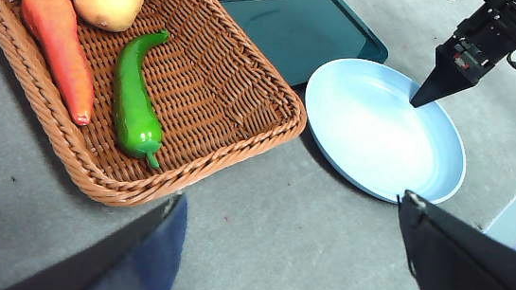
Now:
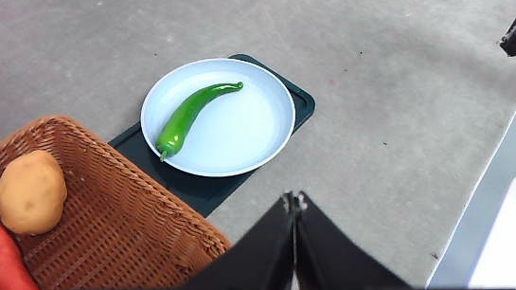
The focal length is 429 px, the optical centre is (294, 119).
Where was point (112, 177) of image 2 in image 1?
[192, 13]
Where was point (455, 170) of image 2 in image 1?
[509, 165]
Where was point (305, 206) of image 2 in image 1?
on the gripper
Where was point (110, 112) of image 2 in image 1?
out of view
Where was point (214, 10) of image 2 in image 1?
out of view
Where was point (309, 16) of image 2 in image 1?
out of view
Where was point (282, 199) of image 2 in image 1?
on the gripper
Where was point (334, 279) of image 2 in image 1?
on the gripper
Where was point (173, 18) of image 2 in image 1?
out of view
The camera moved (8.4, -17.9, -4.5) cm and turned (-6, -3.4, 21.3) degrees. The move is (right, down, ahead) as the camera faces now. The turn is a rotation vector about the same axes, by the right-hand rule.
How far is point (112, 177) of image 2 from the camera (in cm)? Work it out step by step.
Same point in image 1: (192, 13)
Lens distortion: small
Without the rotation = (192, 13) rotated by (6, 3.4, -21.3) degrees = (176, 8)
Parallax in y = 8 − 177 = -169 px
Pixels from centre = 8 − 119 = -111 px
Depth = (focal length × move down − pixels from centre × move ahead) / parallax = (429 × (-17.9) − (-111) × (-4.5)) / (-169) = (-7679.1 − 499.5) / (-169) = -8178.6 / (-169) = 48.4 cm
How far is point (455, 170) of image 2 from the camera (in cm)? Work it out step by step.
Same point in image 1: (509, 165)
Lens distortion: small
Without the rotation = (509, 165) rotated by (6, 3.4, -21.3) degrees = (536, 33)
Parallax in y = 33 − 170 = -137 px
Pixels from centre = 33 − 119 = -86 px
Depth = (focal length × move down − pixels from centre × move ahead) / parallax = (429 × (-17.9) − (-86) × (-4.5)) / (-137) = (-7679.1 − 387) / (-137) = -8066.1 / (-137) = 58.9 cm
